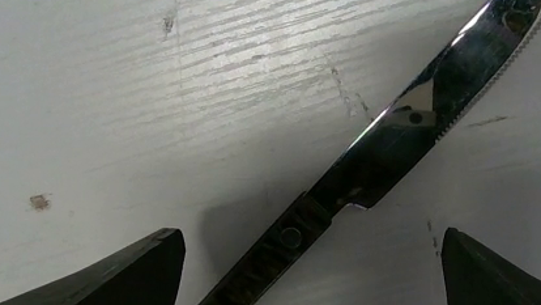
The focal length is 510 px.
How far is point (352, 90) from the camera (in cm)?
14.8
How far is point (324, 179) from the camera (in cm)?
15.2
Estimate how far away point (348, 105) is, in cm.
14.9
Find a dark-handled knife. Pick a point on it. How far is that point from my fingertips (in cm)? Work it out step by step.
Where the fingertips would meet: pixel (311, 244), depth ≈ 14.9 cm
Dark-handled knife: pixel (471, 62), depth ≈ 14.2 cm
Ahead = object depth − fingertip depth = 14.2 − 14.9 = -0.7 cm
Right of the fingertips ≈ 4.4 cm
Down from the fingertips ≈ -5.1 cm
Distance = √(ahead² + right² + down²) = √((-0.7)² + 4.4² + (-5.1)²) = 6.8 cm
